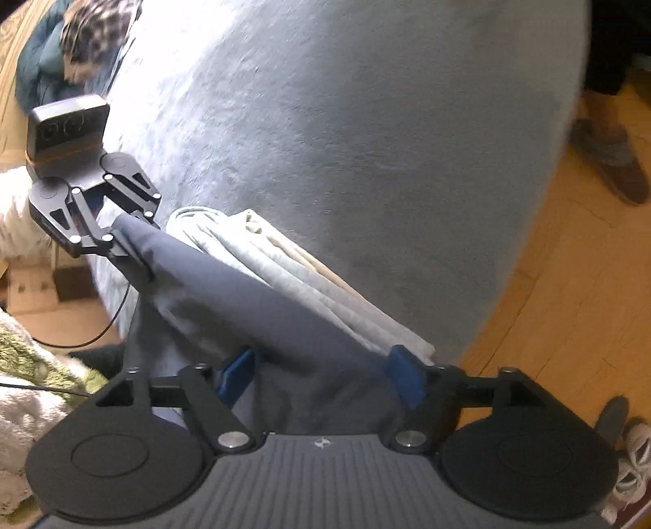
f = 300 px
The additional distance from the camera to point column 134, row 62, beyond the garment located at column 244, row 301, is 32.7 cm.
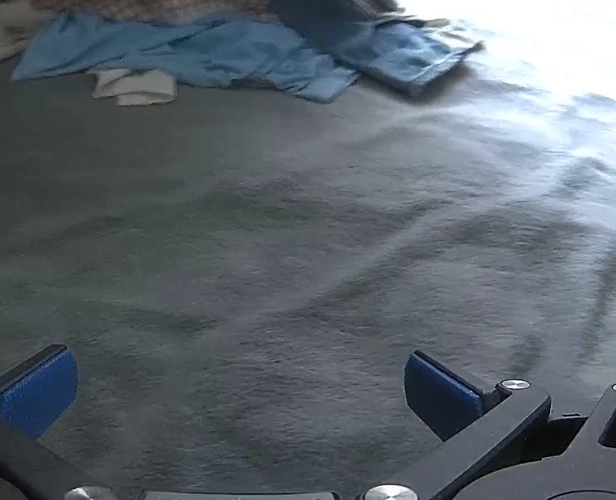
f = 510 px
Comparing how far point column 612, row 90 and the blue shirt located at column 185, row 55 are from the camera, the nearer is the blue shirt located at column 185, row 55.
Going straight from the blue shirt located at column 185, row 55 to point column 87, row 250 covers 25.0 cm.
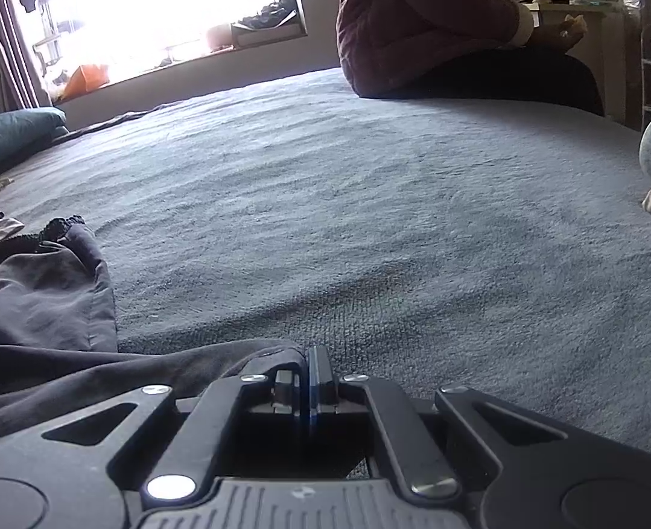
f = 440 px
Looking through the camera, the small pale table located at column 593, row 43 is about 131.2 cm away.
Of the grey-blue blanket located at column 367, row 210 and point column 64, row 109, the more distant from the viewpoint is point column 64, row 109.
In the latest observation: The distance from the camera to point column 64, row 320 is 28.3 cm.
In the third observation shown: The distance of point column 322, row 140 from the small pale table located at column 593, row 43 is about 139.7 cm.
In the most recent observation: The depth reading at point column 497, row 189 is 37.0 cm.
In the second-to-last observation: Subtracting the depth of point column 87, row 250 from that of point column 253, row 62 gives 18.7 cm.
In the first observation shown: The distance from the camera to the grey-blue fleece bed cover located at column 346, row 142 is 23.1 cm.
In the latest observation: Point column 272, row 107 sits 89.0 cm from the camera.
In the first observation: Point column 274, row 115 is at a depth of 26.1 cm.
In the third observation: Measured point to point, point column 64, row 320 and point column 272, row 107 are 71.4 cm apart.
